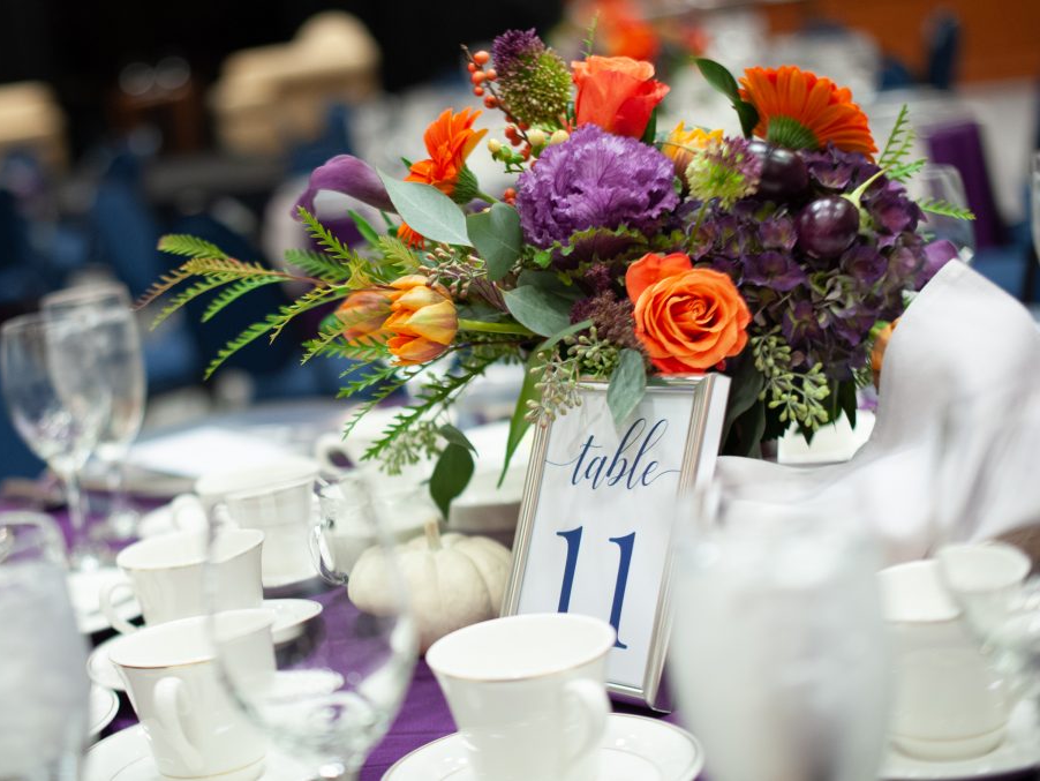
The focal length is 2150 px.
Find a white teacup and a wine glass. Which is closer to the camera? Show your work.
White teacup: at (937, 670), depth ≈ 98.2 cm
Wine glass: at (121, 377), depth ≈ 157.8 cm
Depths: 98.2 < 157.8
Closer to the camera: white teacup
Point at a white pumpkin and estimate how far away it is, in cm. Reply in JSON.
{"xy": [436, 582], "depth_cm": 120.1}
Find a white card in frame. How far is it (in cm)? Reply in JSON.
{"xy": [616, 518], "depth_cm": 115.9}
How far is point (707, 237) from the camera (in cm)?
114.5
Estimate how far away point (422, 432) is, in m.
1.228
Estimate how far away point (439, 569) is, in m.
1.206
